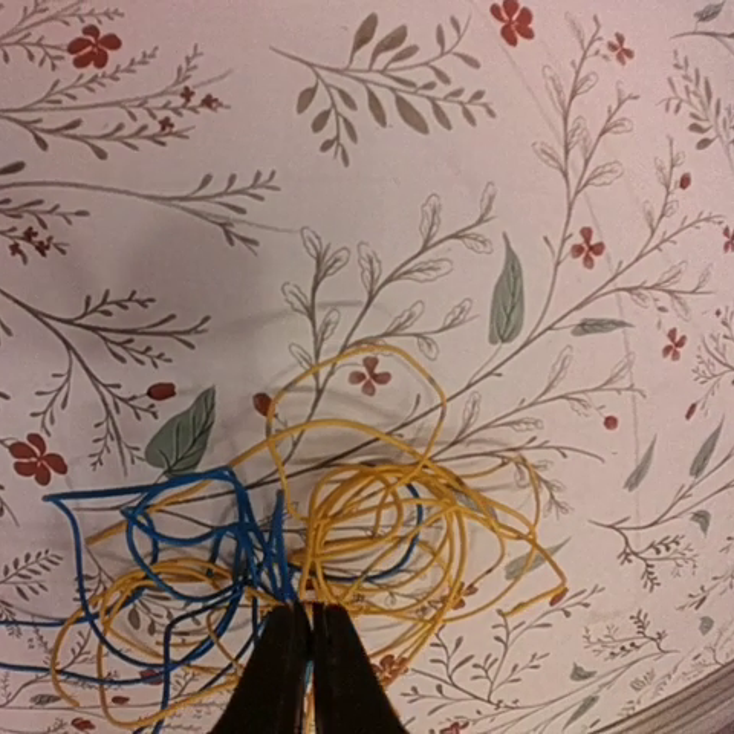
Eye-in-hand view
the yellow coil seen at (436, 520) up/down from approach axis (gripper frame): 4.0cm down
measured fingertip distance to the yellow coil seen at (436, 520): 9.5cm
